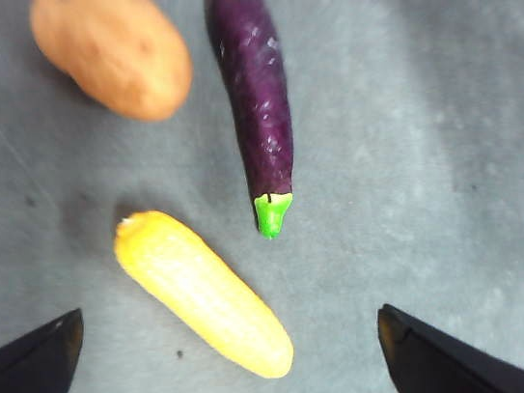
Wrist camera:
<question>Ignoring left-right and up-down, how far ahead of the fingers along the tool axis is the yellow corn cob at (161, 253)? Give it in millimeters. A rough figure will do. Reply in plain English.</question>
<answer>Estimated 98 millimetres.</answer>
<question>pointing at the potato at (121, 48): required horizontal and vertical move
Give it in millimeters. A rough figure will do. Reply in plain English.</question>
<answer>Needs 57 millimetres to the left and 81 millimetres up to point at the potato at (121, 48).</answer>
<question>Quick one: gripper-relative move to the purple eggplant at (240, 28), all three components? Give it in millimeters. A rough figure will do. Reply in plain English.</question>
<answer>Looks like 5 millimetres to the right, 96 millimetres up and 195 millimetres forward.</answer>
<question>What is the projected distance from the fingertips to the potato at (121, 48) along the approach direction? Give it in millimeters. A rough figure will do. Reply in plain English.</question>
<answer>Still 130 millimetres.</answer>
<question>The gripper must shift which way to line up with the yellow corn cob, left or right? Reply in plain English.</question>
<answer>My answer: left.</answer>
